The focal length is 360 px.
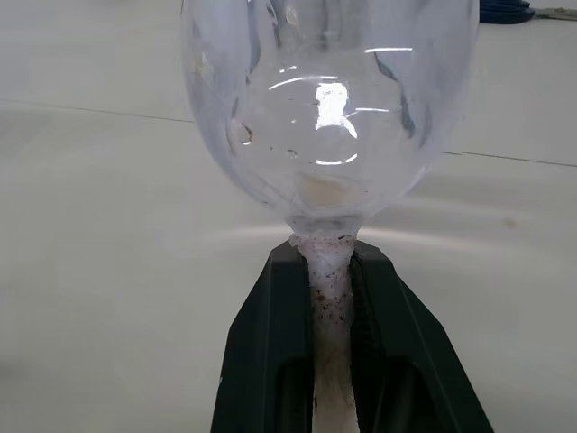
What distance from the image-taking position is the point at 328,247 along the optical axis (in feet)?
0.253

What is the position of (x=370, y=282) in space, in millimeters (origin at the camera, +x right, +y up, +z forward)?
(17, -13, 71)

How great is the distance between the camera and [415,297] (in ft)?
0.226

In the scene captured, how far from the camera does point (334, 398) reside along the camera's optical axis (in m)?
0.074

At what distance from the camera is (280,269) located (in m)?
0.074

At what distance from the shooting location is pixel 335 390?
2.89 inches

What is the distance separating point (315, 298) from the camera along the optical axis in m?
0.076

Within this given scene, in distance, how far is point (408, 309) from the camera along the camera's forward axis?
66mm

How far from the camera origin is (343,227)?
77mm

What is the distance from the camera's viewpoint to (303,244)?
0.080m
